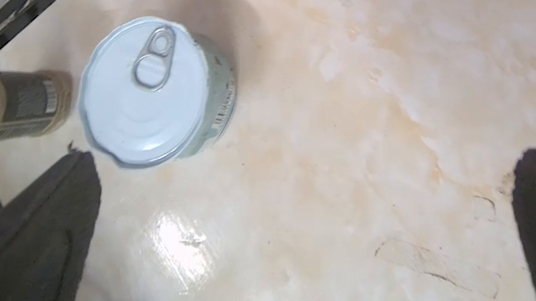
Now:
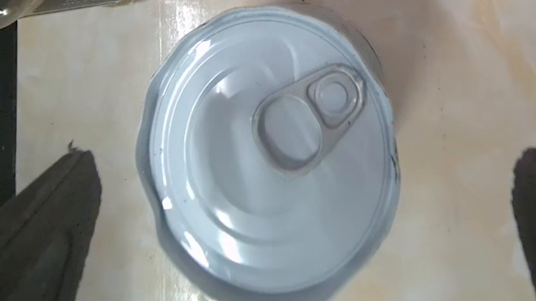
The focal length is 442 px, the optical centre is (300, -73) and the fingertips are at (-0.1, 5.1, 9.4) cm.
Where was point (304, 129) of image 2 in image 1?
[156, 66]
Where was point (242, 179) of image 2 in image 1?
[138, 108]
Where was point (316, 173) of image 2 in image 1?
[170, 80]
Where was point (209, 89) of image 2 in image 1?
[107, 85]
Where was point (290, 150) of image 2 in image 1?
[155, 80]
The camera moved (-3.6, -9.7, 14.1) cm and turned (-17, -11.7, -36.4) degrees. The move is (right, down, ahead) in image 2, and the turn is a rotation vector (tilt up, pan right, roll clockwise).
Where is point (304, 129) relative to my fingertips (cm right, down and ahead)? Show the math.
Same point in image 1: (156, 66)
Lens distortion: small
With the camera's turn undone = (156, 66) rotated by (17, 11.7, 36.4) degrees = (237, -142)
Shift in y = -142 - 129 = -271 px
Pixels from centre = -142 - (-73) = -69 px
Depth = (focal length × move down - pixels from centre × move ahead) / shift = (442 × (-9.7) - (-69) × 14.1) / (-271) = (-4287.4 - (-972.9)) / (-271) = -3314.5 / (-271) = 12.2 cm
Right of the camera ≈ 0.1 cm
Down from the camera ≈ 5.3 cm
From the fingertips = (right, down, depth) - fingertips = (0.1, 5.3, 12.2) - (-0.1, 5.1, 9.4) = (0.2, 0.2, 2.8) cm
Would closing now pinch that exact spot? no
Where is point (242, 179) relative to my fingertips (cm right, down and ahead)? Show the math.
Same point in image 1: (138, 108)
Lens distortion: small
With the camera's turn undone = (138, 108) rotated by (17, 11.7, 36.4) degrees = (205, -120)
Shift in y = -120 - 179 = -299 px
Pixels from centre = -120 - (-73) = -47 px
Depth = (focal length × move down - pixels from centre × move ahead) / shift = (442 × (-9.7) - (-47) × 14.1) / (-299) = (-4287.4 - (-662.7)) / (-299) = -3624.7 / (-299) = 12.1 cm
Right of the camera ≈ -1.6 cm
Down from the camera ≈ 6.5 cm
From the fingertips = (right, down, depth) - fingertips = (-1.6, 6.5, 12.1) - (-0.1, 5.1, 9.4) = (-1.5, 1.4, 2.7) cm
Would closing now pinch that exact spot? no
